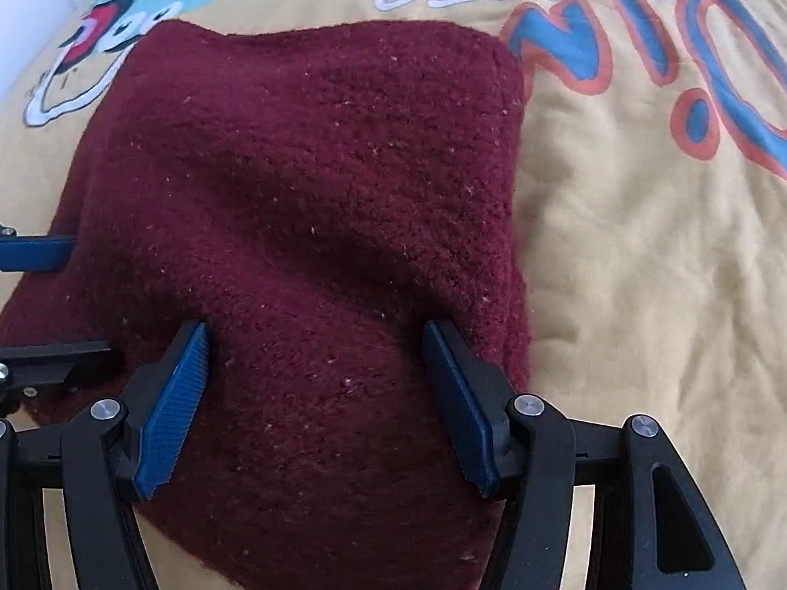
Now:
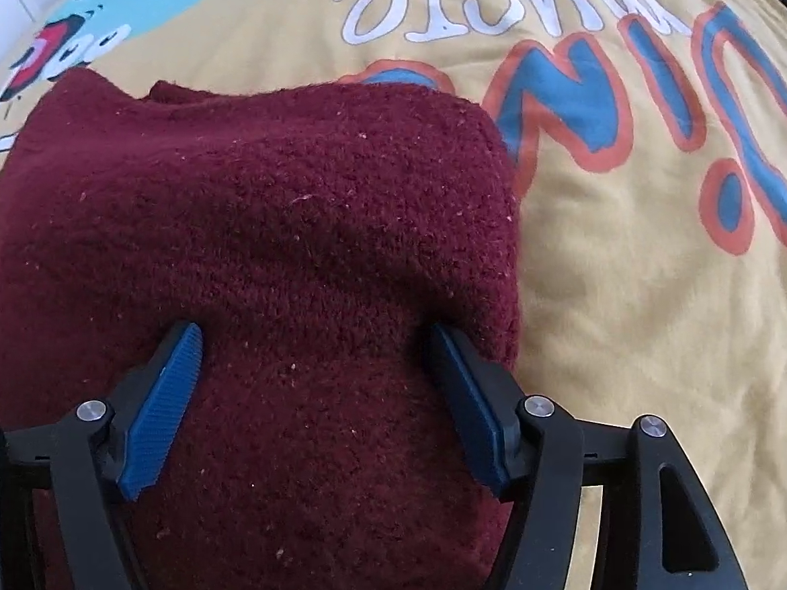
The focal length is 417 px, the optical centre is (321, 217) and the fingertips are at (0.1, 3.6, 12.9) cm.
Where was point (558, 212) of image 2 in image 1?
[549, 120]
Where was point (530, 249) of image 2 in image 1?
[527, 147]
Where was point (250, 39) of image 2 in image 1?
[296, 9]
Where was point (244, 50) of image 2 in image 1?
[292, 18]
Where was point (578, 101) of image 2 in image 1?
[568, 46]
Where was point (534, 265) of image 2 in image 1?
[530, 158]
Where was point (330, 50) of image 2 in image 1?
[365, 15]
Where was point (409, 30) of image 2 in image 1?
out of view
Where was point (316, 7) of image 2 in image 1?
out of view
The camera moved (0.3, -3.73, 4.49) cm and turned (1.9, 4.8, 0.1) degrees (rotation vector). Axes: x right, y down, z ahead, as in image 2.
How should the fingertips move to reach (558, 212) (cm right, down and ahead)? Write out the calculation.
Match in image 1: (549, 120)
Lens distortion: too large to triangulate
Estimated depth ~ 14.2 cm
Right of the camera ~ 9.1 cm
Down from the camera ~ -0.2 cm
From the fingertips = (right, down, depth) - fingertips = (9.1, -0.2, 14.2) - (0.1, 3.6, 12.9) = (9.0, -3.8, 1.3) cm
If I closed now, would that point be between the fingertips? no
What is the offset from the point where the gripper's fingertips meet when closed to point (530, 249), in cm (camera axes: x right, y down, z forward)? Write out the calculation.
Match in image 1: (527, 147)
Lens distortion: too large to triangulate
Estimated depth ~ 14.0 cm
Right of the camera ~ 7.7 cm
Down from the camera ~ 1.2 cm
From the fingertips = (right, down, depth) - fingertips = (7.7, 1.2, 14.0) - (0.1, 3.6, 12.9) = (7.6, -2.4, 1.1) cm
If I closed now, would that point be between the fingertips? no
